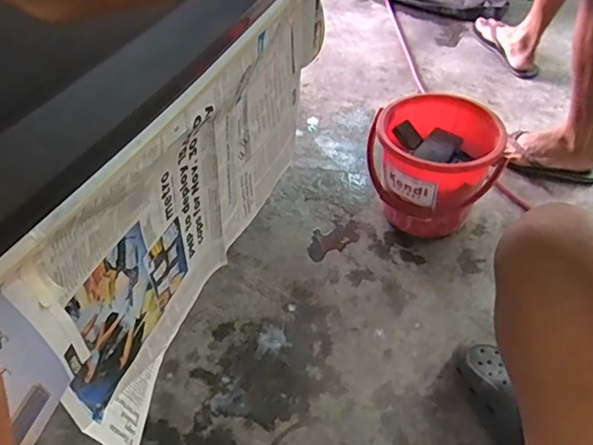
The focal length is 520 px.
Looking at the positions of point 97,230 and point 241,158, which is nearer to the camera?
point 97,230

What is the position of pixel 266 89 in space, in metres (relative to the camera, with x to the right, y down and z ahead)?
(-0.039, -0.174, 0.675)

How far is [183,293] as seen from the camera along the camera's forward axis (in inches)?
24.23

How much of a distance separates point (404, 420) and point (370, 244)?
386mm

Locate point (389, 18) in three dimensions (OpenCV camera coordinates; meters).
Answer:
(0.337, -0.738, 1.881)

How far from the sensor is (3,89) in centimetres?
32.6

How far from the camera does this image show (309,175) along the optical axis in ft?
4.220

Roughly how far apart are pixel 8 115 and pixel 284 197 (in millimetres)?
918

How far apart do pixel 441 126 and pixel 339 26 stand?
102.8cm

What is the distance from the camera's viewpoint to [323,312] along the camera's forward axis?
100.0cm

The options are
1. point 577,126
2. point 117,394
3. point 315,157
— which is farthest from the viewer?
point 315,157

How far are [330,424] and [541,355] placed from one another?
478 millimetres

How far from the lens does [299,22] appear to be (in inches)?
27.24

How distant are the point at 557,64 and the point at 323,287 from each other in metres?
1.165

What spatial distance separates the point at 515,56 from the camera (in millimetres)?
1576

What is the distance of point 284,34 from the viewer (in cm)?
68.0

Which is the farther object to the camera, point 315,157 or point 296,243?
point 315,157

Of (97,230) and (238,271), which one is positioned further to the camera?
(238,271)

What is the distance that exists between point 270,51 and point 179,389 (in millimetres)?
587

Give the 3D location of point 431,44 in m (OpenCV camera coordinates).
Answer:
(0.463, -0.607, 1.772)

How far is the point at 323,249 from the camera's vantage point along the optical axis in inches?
43.71

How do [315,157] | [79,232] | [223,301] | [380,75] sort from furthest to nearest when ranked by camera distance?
[380,75] → [315,157] → [223,301] → [79,232]

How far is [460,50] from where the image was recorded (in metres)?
1.700
